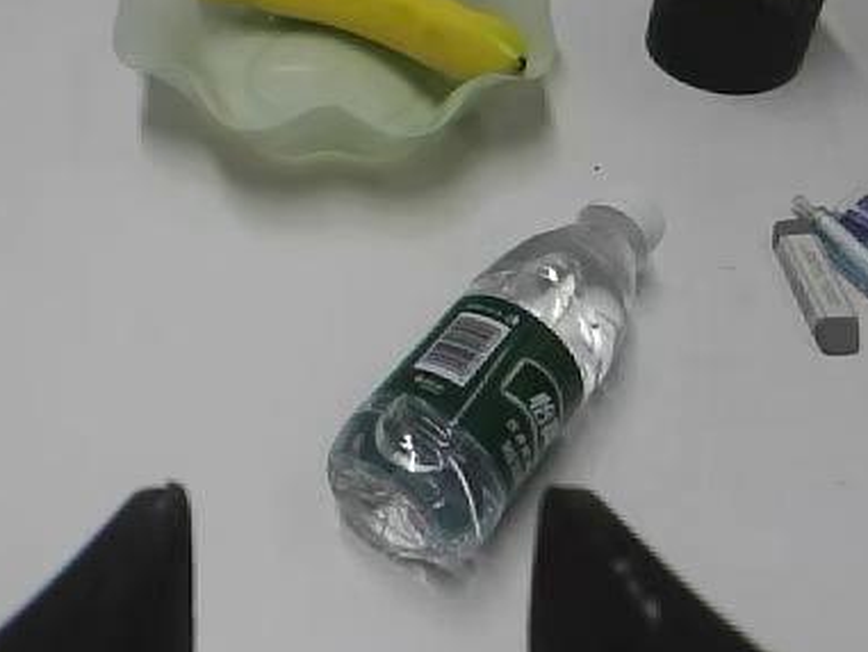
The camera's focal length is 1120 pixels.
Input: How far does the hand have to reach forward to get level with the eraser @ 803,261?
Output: 34.0 cm
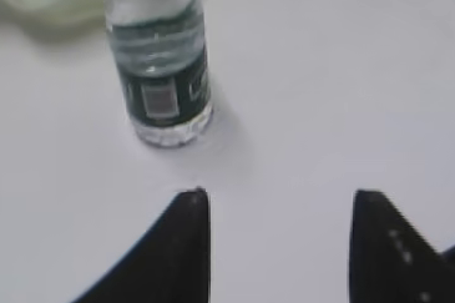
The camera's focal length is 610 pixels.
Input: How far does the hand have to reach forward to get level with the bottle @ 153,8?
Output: 22.4 cm
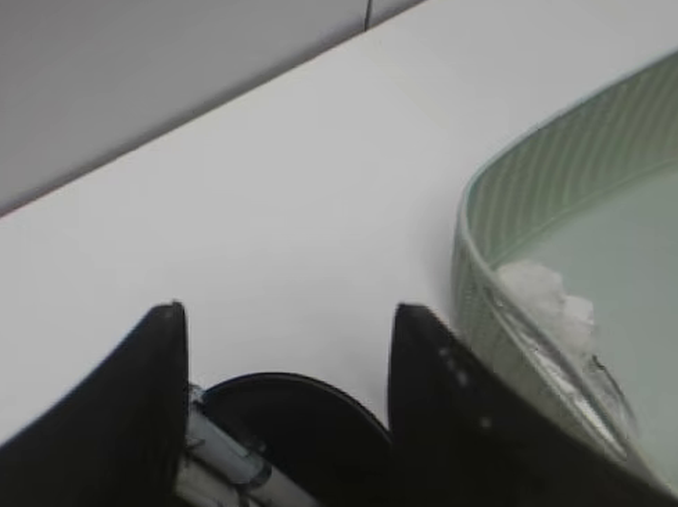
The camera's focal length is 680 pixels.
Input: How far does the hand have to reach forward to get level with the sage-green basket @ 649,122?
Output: 21.5 cm
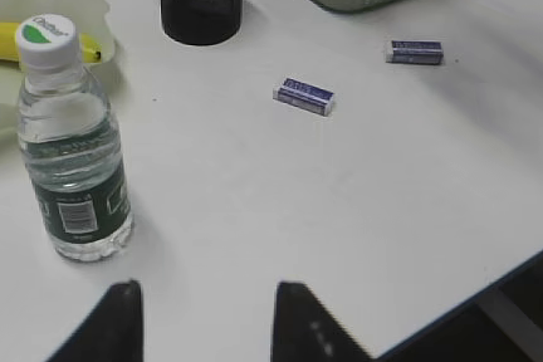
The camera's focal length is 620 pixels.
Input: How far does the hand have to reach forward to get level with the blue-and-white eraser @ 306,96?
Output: 39.7 cm
